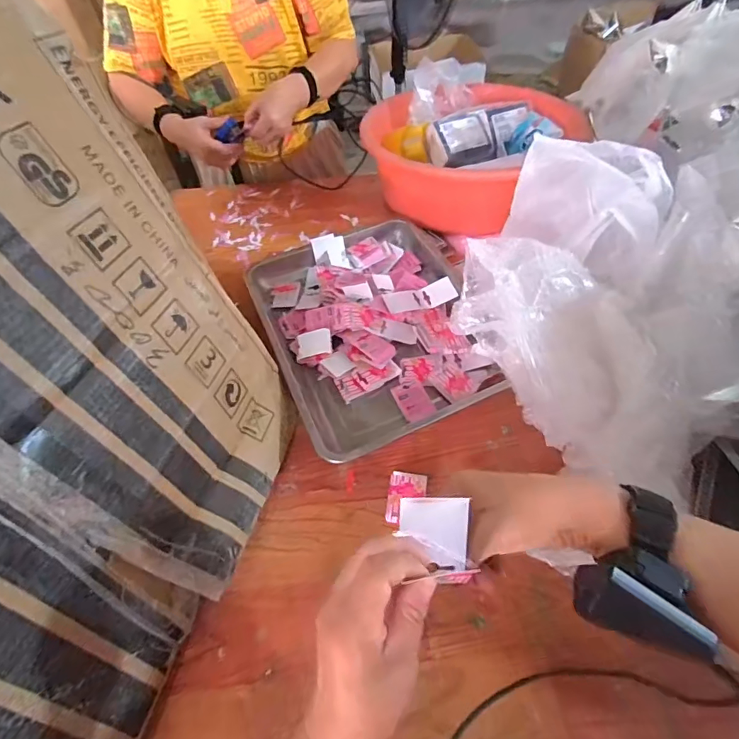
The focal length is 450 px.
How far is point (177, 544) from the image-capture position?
49.5cm

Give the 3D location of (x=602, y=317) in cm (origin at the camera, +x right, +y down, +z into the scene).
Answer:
(29.1, -6.7, 55.1)

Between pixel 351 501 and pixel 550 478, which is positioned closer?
pixel 550 478

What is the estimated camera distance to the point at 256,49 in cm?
89.5

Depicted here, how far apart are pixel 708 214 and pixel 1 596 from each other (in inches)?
31.96

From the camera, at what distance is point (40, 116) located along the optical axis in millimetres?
408

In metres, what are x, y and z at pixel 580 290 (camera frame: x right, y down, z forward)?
(0.267, -0.103, 0.558)

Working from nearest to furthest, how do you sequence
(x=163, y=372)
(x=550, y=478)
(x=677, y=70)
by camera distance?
(x=550, y=478) → (x=163, y=372) → (x=677, y=70)

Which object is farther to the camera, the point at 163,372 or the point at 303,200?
the point at 303,200

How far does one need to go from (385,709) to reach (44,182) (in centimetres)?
49.3

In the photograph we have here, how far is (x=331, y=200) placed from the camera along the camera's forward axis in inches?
39.84

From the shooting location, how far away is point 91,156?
44.8cm

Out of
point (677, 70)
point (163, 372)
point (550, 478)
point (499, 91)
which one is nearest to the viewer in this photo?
point (550, 478)

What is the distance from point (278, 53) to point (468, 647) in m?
1.089

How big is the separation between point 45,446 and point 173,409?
0.415ft

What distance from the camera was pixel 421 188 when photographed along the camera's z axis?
0.855 m

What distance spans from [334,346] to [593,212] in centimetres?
42.0

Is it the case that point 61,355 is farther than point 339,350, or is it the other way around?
point 339,350

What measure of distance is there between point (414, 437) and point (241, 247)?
0.567 m

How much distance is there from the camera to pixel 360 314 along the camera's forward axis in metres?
0.751

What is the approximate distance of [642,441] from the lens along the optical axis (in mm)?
512

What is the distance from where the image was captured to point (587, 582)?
29.4 cm

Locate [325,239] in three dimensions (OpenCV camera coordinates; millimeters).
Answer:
(-85, -257, 865)
